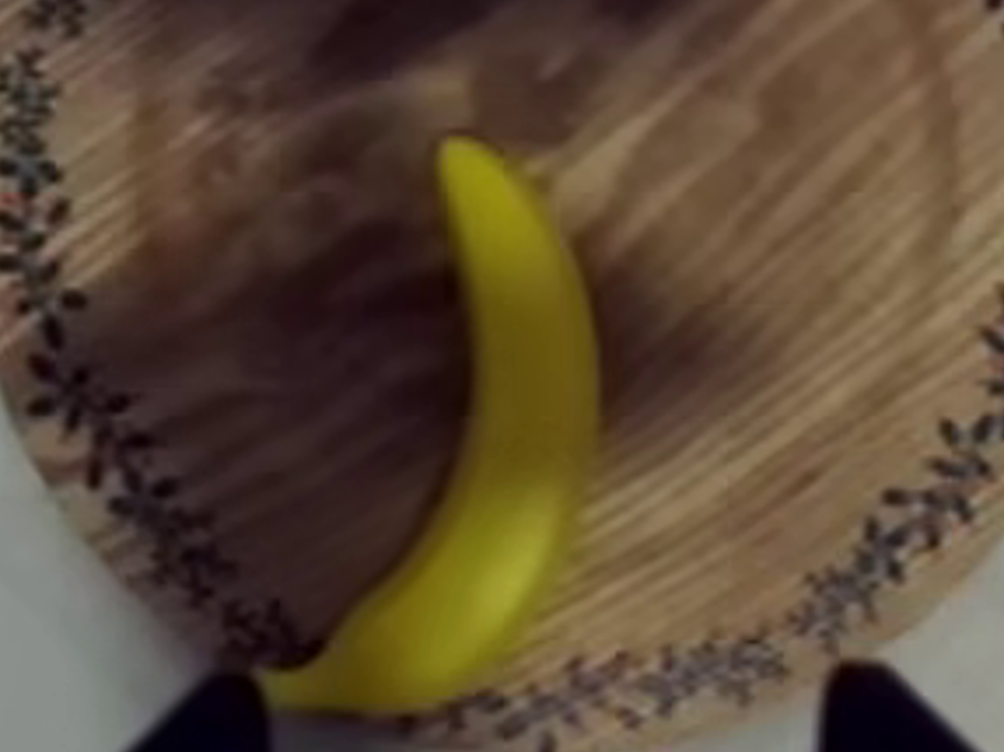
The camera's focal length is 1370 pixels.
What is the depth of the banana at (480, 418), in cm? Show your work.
Real size ≈ 12.3 cm
Edges: (381, 711), (549, 218)
Size in pixels = √((549 - 381)² + (711 - 218)²) = 521 px
Distance from the camera = focal length × real size / size in pixels = 1370 × 12.3 / 521 = 32.3 cm
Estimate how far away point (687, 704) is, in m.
0.344
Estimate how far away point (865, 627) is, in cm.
34.6
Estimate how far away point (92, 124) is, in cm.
32.0
